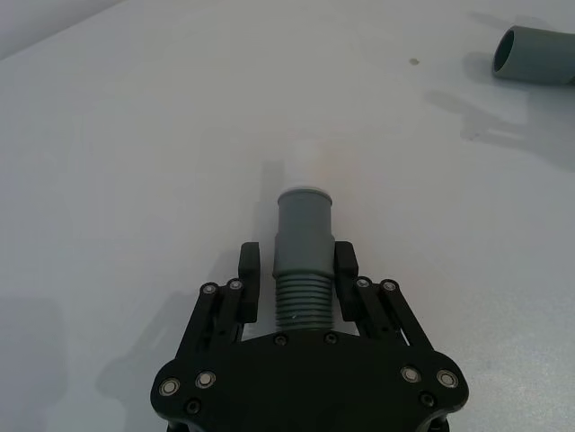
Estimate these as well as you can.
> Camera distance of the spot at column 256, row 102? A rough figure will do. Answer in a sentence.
The image puts the spot at column 256, row 102 at a depth of 22 centimetres.
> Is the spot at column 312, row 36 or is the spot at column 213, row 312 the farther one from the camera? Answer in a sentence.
Between the spot at column 213, row 312 and the spot at column 312, row 36, the one that lies farther from the camera is the spot at column 312, row 36.
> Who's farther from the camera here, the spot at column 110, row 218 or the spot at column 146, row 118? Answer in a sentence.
Ranking the spot at column 110, row 218 and the spot at column 146, row 118 by depth, the farther comes out as the spot at column 146, row 118.
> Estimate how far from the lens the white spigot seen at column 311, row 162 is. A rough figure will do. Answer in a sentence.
The white spigot seen at column 311, row 162 appears at a camera distance of 20 centimetres.
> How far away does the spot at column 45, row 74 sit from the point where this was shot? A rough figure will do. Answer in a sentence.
Seen from the camera, the spot at column 45, row 74 lies at a depth of 23 centimetres.
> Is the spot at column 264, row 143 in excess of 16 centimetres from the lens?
Yes.
